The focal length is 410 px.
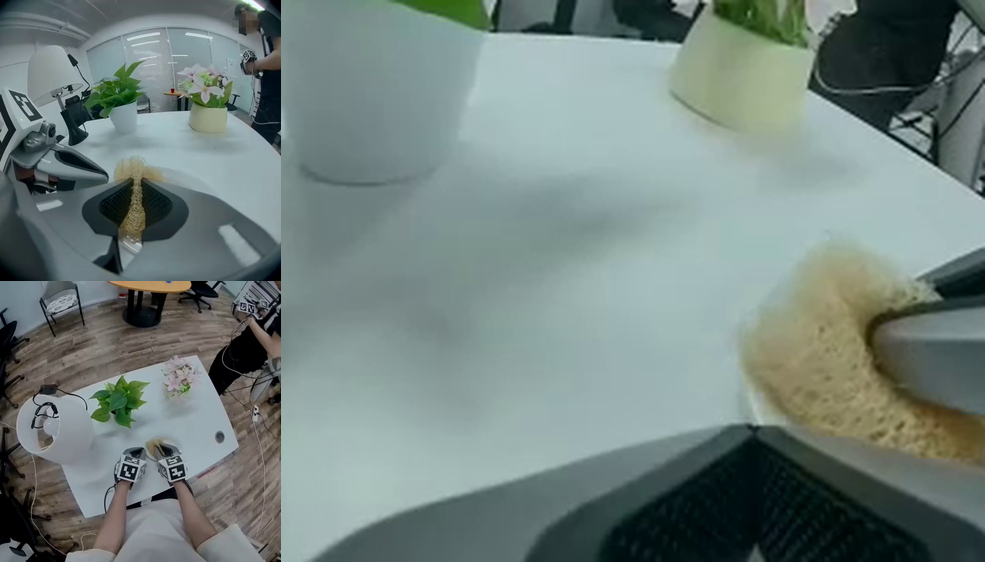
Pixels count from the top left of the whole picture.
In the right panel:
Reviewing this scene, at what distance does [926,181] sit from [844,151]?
113mm

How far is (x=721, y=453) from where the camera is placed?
0.10m

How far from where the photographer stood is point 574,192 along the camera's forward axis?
195 mm

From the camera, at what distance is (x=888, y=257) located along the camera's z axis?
0.720 feet

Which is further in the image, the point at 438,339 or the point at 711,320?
the point at 711,320

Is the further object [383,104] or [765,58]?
[765,58]

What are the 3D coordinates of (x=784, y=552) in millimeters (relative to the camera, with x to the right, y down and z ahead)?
(34, 69, 90)

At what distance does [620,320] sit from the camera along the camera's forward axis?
14.7cm

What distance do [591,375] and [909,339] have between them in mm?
95

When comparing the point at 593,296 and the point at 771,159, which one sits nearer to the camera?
the point at 593,296

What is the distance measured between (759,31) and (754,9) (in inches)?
0.80

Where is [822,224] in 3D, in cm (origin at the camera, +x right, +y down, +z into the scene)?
(11.3, -3.3, 22.8)

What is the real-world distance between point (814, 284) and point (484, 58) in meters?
0.29

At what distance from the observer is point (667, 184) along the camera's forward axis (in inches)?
8.64

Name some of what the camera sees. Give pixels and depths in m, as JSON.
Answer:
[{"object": "scrubber", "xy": [825, 350], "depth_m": 0.110}]

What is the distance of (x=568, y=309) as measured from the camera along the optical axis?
5.77 inches

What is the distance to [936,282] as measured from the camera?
11.4 centimetres

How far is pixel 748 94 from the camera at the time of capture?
0.29 meters
